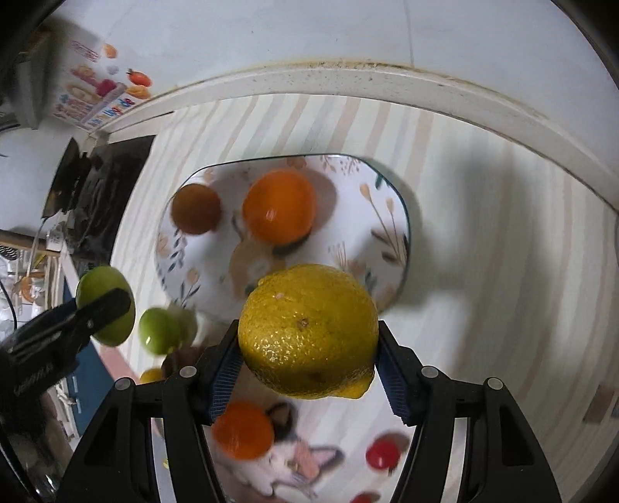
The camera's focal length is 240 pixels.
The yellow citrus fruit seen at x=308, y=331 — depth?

Looks like 3.2 inches.

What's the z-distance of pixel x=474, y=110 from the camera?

Its depth is about 5.8 inches.

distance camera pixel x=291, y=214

The depth is 6.5 inches.

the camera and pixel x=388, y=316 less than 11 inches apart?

yes

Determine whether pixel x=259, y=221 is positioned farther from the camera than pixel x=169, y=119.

no

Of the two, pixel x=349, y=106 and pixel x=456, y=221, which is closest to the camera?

Pixel x=456, y=221 is closer to the camera.

